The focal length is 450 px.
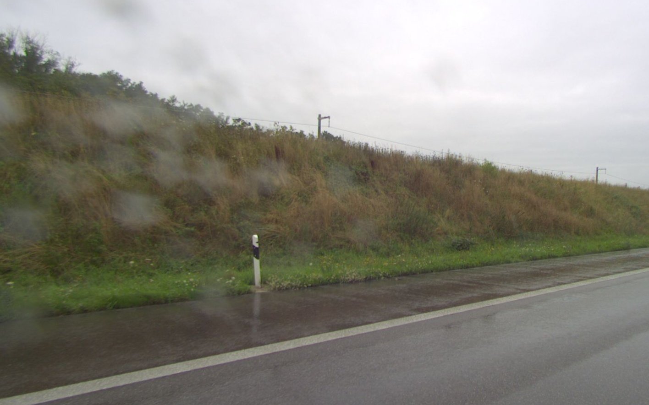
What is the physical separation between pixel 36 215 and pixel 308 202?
7.90m

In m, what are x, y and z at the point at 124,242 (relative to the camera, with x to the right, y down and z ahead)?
(-4.82, 0.93, 11.44)

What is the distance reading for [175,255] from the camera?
38.4ft

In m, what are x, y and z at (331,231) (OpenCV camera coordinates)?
(0.26, 0.92, 15.12)

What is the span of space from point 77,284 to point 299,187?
9.33m

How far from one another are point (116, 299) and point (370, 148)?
16191 mm

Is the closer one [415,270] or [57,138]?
[415,270]

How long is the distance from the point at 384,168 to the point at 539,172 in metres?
16.5

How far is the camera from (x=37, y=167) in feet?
40.3

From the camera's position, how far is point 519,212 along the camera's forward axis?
21.2 meters

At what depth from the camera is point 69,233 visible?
422 inches

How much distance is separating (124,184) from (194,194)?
7.39ft

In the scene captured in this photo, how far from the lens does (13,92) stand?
14360 millimetres

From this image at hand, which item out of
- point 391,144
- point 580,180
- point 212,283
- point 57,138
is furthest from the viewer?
point 580,180

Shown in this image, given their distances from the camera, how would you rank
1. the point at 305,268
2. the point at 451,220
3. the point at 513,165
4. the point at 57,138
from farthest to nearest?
the point at 513,165, the point at 451,220, the point at 57,138, the point at 305,268

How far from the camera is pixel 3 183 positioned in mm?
11594

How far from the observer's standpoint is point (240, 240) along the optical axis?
41.7ft

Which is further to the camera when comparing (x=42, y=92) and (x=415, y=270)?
(x=42, y=92)

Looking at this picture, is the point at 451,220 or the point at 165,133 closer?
the point at 165,133

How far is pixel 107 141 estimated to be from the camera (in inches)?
582

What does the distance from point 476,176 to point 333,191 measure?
11132 millimetres

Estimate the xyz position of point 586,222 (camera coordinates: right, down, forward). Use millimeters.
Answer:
(15540, 1147, 25764)

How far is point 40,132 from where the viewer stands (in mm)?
14110
